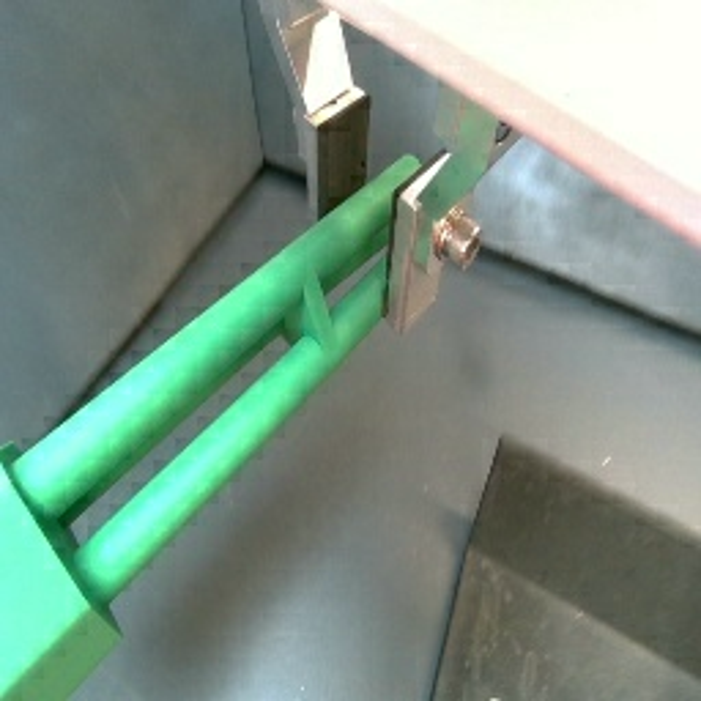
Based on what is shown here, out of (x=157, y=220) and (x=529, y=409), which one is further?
(x=157, y=220)

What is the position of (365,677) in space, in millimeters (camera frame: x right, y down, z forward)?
(10, 99, 174)

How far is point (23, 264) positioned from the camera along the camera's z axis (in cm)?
21.8

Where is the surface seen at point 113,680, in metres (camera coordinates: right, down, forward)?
(-0.094, 0.100, 0.174)

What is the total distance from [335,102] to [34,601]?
0.431ft

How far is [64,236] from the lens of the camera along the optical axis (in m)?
0.232

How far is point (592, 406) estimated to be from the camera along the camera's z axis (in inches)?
9.19

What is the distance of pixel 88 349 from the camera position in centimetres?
23.6

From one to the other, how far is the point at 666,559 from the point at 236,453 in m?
0.167

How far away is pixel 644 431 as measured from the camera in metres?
0.226

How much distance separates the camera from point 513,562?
186 millimetres

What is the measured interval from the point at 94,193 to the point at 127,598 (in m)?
0.167

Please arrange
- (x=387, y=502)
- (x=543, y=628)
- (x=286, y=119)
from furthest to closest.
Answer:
(x=286, y=119), (x=387, y=502), (x=543, y=628)

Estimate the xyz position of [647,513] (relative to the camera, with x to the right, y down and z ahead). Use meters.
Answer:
(0.121, 0.047, 0.168)

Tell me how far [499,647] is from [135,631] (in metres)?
0.153

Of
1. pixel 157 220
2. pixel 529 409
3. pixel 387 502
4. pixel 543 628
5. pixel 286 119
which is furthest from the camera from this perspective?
pixel 286 119

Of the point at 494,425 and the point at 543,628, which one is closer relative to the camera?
the point at 543,628

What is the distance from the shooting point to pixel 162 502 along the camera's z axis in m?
0.112

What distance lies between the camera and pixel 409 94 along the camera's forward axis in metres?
0.290

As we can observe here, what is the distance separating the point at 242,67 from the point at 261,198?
0.251 ft

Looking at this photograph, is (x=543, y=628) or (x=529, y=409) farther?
(x=529, y=409)

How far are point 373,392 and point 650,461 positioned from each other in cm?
14.4

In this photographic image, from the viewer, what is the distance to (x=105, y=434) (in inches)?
4.07
